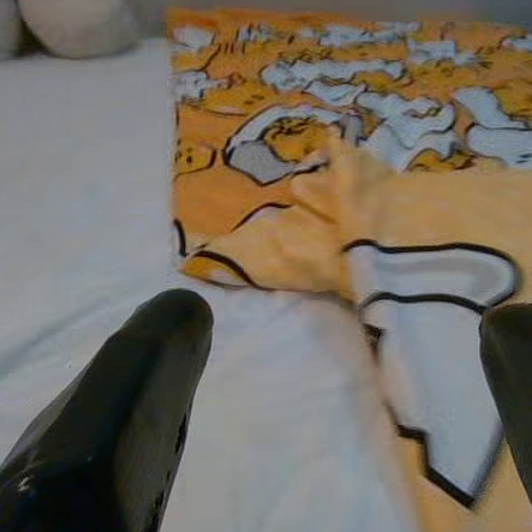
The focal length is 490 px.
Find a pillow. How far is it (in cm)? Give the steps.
Location: (78, 19)
Edge pixels: (24, 21), (135, 21)
Size in pixels = 135 - 24 = 111 px
True size ≈ 19.9 cm
Distance = focal length * true size / size in pixels = 490 * 19.9 / 111 = 87.8 cm
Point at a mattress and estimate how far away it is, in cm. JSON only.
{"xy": [46, 240], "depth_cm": 42.9}
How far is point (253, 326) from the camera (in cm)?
33.0
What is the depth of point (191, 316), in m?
0.095
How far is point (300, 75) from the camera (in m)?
0.777
